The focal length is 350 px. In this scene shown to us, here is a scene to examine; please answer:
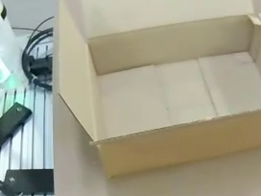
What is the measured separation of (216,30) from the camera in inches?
27.40

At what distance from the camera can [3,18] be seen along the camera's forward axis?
0.879 meters

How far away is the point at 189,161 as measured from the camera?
0.584 metres

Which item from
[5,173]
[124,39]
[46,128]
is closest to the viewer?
[124,39]

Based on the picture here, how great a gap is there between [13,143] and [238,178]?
1.823ft

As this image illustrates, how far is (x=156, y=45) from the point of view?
70.6 centimetres

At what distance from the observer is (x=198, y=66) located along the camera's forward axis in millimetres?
732

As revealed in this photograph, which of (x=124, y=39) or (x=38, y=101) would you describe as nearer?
(x=124, y=39)

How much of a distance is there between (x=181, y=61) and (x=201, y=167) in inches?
10.31

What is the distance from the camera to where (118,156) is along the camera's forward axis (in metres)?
0.532

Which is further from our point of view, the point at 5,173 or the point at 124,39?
the point at 5,173

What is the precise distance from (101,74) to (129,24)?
0.131 metres

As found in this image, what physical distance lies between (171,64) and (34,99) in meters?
0.402

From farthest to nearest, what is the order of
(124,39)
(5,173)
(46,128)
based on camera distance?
(46,128) > (5,173) > (124,39)

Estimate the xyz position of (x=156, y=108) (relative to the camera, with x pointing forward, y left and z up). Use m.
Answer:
(0.669, -0.049, -0.019)

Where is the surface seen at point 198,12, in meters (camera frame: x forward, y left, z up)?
(0.672, -0.133, 0.173)

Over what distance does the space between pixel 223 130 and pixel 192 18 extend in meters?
0.257

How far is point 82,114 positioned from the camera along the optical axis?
49.1 cm

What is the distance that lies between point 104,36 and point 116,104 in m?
0.136

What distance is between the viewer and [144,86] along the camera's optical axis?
71.0 cm

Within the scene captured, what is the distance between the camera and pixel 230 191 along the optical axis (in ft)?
1.771

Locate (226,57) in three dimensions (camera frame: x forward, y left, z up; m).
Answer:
(0.743, -0.208, 0.092)

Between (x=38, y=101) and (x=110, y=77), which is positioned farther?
(x=38, y=101)
